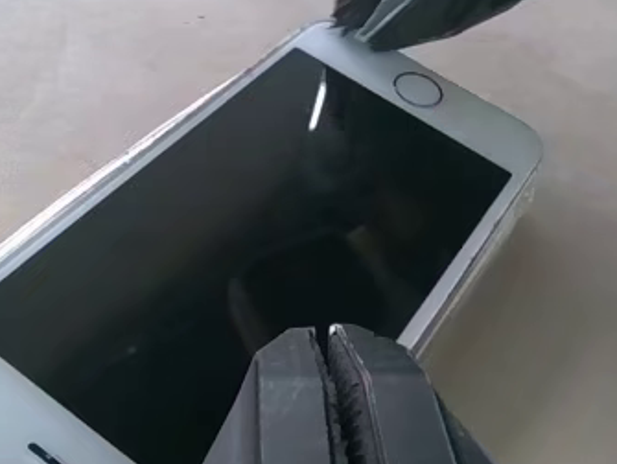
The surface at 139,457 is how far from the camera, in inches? Approx. 3.4 inches
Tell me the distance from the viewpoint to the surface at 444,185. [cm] Approx. 13.8 centimeters
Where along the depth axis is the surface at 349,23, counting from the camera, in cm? Approx. 15.5 centimeters
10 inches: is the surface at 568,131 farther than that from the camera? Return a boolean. False
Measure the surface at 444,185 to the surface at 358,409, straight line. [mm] Approx. 72 millimeters
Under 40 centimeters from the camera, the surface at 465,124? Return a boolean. True
